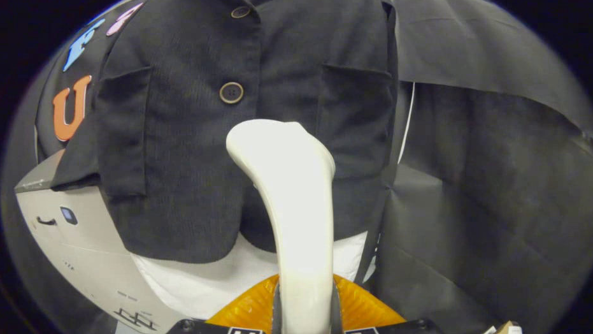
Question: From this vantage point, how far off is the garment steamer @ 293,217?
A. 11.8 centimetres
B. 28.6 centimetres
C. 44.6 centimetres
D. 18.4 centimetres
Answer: A

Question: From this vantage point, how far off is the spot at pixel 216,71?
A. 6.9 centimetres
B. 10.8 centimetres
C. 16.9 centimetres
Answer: C

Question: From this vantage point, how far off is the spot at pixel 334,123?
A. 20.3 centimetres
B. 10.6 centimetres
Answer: A

